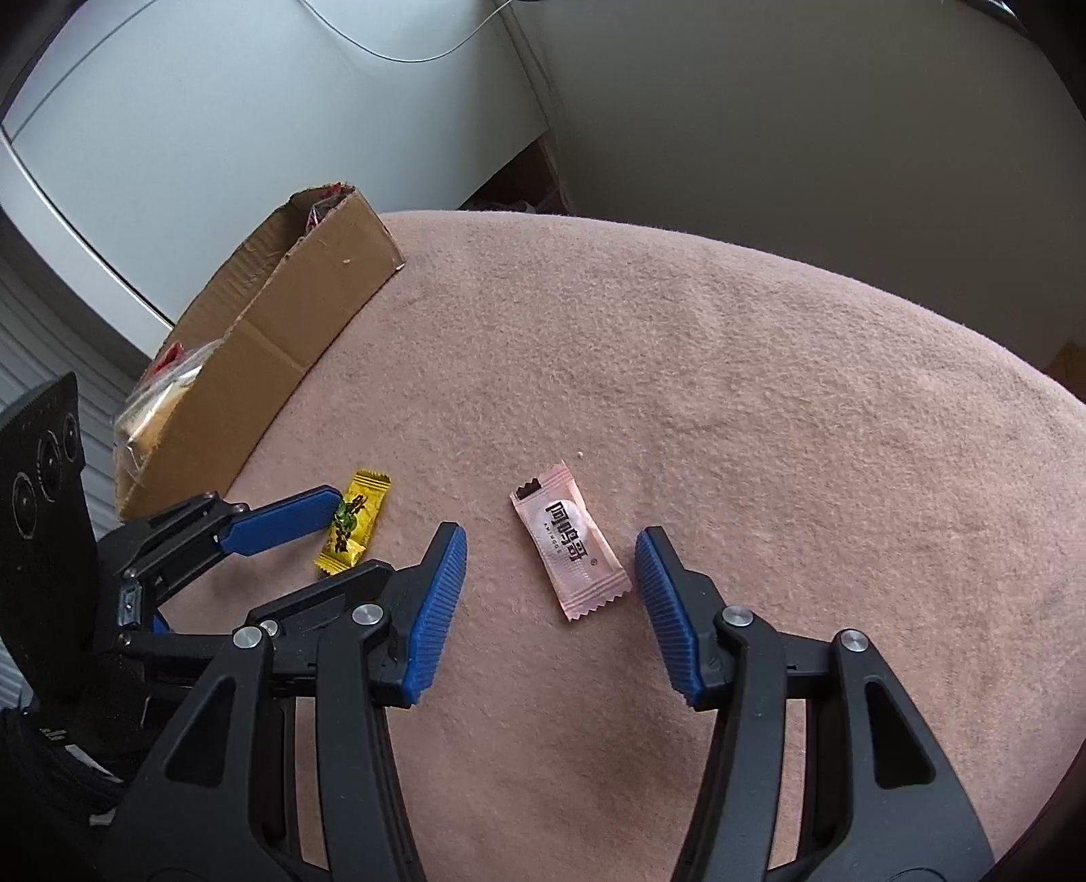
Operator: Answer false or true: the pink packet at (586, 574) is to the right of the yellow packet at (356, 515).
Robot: True
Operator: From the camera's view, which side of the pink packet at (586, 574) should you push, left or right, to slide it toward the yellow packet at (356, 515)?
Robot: Right
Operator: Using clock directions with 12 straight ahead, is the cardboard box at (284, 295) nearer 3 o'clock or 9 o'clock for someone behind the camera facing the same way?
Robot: 9 o'clock
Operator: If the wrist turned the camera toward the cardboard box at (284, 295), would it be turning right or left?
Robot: Left
